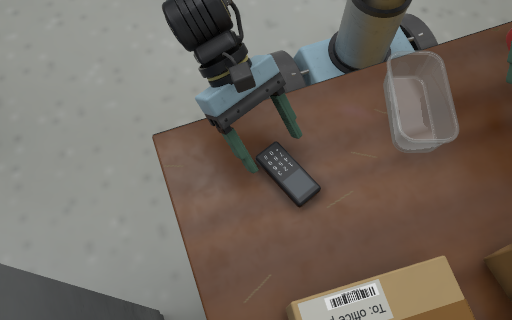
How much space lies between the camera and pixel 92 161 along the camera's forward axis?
5.185ft

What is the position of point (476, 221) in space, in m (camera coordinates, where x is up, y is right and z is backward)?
(-0.091, 0.327, -0.623)

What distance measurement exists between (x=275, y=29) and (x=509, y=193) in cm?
136.9

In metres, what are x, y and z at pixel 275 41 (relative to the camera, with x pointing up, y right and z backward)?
(0.507, 0.083, -1.800)

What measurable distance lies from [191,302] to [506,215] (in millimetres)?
1032

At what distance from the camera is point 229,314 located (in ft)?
1.876

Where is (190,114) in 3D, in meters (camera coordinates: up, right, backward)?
(0.179, -0.258, -1.660)

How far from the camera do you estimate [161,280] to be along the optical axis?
1.412m

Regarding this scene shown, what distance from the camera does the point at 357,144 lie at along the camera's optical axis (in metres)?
0.672

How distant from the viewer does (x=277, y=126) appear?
0.684 m

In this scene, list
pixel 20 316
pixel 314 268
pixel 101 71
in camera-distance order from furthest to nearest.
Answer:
pixel 101 71 > pixel 314 268 > pixel 20 316

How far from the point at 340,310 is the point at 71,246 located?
1.221 m

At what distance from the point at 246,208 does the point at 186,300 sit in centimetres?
87.8

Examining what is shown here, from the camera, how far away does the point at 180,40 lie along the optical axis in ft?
1.681

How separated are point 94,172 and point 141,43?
60.1 cm

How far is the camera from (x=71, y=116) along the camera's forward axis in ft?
5.430

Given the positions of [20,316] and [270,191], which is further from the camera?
[270,191]

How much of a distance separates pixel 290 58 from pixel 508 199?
0.852 meters

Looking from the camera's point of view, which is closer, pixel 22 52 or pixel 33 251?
pixel 33 251

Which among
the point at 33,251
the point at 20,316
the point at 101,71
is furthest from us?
the point at 101,71

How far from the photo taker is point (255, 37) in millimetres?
1808

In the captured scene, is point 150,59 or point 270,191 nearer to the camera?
point 270,191

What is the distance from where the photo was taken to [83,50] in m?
1.779
